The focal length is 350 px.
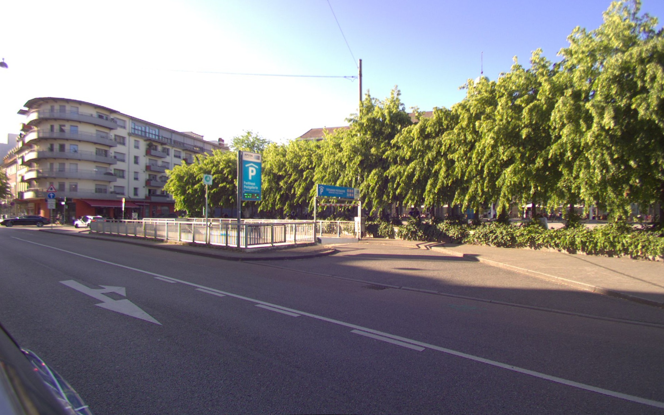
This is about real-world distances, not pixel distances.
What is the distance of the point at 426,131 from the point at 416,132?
80 cm

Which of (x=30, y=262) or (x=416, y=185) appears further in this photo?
(x=416, y=185)

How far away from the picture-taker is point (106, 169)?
5676cm

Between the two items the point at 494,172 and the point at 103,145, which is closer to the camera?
the point at 494,172

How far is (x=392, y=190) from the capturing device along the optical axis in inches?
713

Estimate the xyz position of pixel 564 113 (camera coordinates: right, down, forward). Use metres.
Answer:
(7.68, -2.90, 11.16)

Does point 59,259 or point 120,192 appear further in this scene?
point 120,192

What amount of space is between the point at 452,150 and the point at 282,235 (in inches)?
337

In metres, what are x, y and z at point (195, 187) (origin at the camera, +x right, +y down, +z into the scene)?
(-12.78, -1.81, 33.62)

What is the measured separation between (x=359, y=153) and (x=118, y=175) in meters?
54.5

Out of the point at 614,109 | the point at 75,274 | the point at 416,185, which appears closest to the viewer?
the point at 75,274

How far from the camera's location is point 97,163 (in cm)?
5360

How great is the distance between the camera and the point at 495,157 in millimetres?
13710

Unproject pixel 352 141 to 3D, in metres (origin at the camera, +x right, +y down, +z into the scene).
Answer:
(1.62, -4.03, 21.99)

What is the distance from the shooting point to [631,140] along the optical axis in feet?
34.5

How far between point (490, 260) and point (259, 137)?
5159 cm

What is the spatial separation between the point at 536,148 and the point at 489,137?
5.80 feet

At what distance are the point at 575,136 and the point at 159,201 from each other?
222 ft

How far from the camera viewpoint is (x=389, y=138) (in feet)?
64.2

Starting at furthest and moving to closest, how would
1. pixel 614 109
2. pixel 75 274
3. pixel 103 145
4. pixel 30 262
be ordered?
pixel 103 145 → pixel 30 262 → pixel 614 109 → pixel 75 274

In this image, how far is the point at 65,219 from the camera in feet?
156

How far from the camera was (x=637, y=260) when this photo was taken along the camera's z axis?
34.8ft

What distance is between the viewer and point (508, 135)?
13095 millimetres
